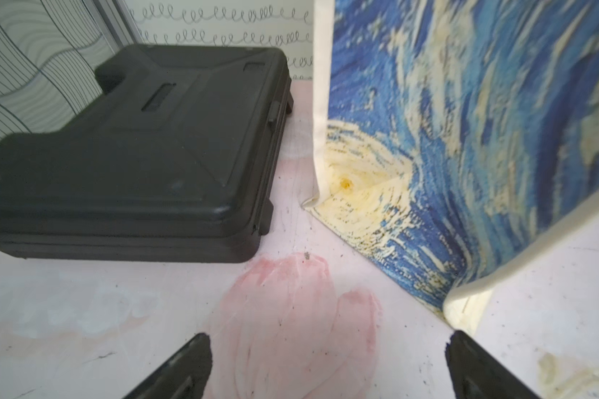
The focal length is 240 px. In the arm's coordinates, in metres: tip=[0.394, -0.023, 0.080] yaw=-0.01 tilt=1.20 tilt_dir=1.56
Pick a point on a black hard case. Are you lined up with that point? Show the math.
Black hard case: pixel (139, 149)
Spot straight below the gripper: (329, 378)
Gap right in the picture ≈ -0.128 m
Gap up in the picture ≈ 0.111 m
Picture right, in the arm's axes = (cos(yaw), sin(yaw)) = (cos(-0.01), sin(-0.01)) = (1.000, -0.010)
Picture up, in the arm's axes = (-sin(yaw), cos(yaw)) = (0.010, 1.000)
Move = gap right · picture right + gap up · picture up = -0.128 · (1.000, -0.010) + 0.111 · (0.010, 1.000) = (-0.127, 0.112) m
Target = tip + move = (0.394, -0.023) + (-0.127, 0.112) = (0.267, 0.089) m
Length of the move = √((-0.127)² + 0.112²) = 0.169 m
Lined up (within 0.02 m)? 0.169 ≥ 0.02, so no
